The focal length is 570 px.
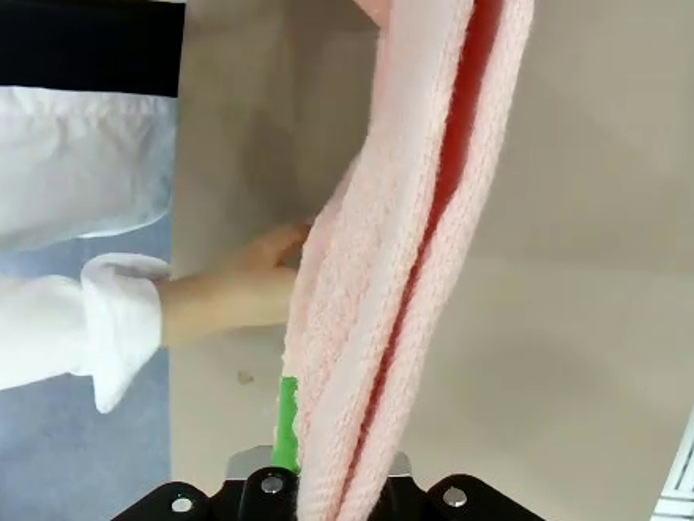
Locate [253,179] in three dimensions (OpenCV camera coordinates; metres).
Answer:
(-0.098, -0.085, 0.590)

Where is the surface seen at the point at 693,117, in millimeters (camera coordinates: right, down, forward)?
(331, -135, 466)

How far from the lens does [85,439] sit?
1898 millimetres

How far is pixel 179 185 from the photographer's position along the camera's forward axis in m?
0.61

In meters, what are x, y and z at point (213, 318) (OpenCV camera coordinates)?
(-0.111, 0.048, 0.466)

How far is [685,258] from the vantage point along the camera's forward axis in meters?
0.49

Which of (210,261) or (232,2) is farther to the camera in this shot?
(210,261)

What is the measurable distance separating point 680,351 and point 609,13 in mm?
338

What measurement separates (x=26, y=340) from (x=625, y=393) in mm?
564

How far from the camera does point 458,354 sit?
570 millimetres

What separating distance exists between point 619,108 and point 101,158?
510 mm

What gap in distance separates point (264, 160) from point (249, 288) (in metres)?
0.16

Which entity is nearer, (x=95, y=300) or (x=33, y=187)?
(x=95, y=300)

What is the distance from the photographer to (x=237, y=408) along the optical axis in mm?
649

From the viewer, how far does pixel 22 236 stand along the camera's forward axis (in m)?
0.50

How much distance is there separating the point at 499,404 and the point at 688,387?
0.21m

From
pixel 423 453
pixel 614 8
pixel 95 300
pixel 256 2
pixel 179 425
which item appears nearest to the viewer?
pixel 95 300

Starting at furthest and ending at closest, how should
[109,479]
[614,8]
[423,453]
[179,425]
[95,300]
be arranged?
[109,479] → [179,425] → [423,453] → [614,8] → [95,300]

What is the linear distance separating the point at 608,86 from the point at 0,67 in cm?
53.8

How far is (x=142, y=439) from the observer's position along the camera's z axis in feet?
5.97

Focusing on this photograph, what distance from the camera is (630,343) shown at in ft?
1.72

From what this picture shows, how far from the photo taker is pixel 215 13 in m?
0.56

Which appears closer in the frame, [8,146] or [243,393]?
[8,146]
